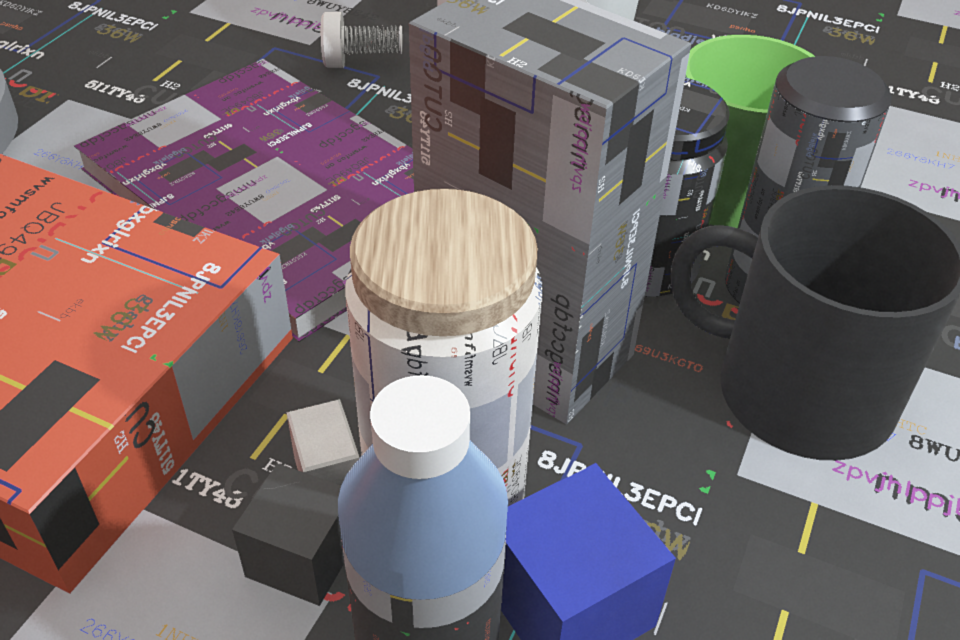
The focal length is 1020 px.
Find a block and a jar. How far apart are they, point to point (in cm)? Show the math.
Block: at (322, 441), depth ≈ 44.1 cm
Jar: at (450, 313), depth ≈ 33.5 cm
Gap across the image ≈ 8.0 cm
Depth gap = 44.1 - 33.5 = 10.6 cm
Distance = sqrt(gap across the image^2 + depth gap^2) = sqrt(8.0^2 + 10.6^2) = 13.3 cm
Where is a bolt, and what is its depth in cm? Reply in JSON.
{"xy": [353, 39], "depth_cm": 70.8}
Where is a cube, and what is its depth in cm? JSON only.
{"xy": [582, 564], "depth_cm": 38.2}
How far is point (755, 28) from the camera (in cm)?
77.7
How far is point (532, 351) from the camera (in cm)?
37.5
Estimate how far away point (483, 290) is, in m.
0.34
